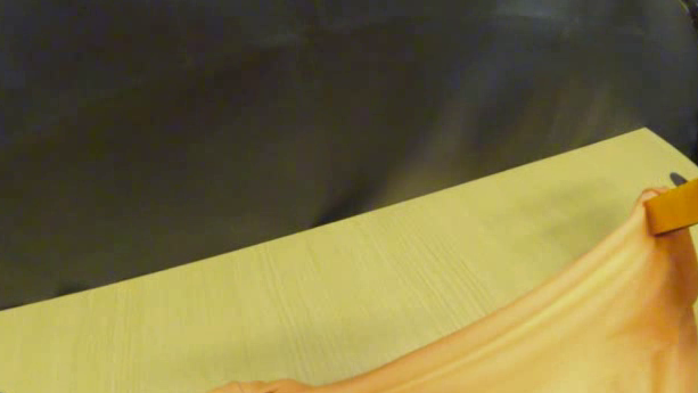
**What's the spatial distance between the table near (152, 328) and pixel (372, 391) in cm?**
Around 20.9 centimeters, point to point.

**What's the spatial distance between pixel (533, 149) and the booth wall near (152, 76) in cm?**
Around 51.4 centimeters, point to point.

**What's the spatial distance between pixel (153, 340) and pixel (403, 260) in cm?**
Around 25.1 centimeters, point to point.

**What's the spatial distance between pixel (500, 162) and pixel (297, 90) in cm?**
Around 31.3 centimeters, point to point.

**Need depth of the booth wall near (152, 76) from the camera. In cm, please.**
The depth is 25.5 centimeters.

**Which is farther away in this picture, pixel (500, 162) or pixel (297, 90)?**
Pixel (500, 162) is the more distant one.

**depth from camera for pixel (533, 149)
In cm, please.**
Somewhere near 51.1 centimeters.

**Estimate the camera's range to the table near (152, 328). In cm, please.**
The depth is 27.5 centimeters.

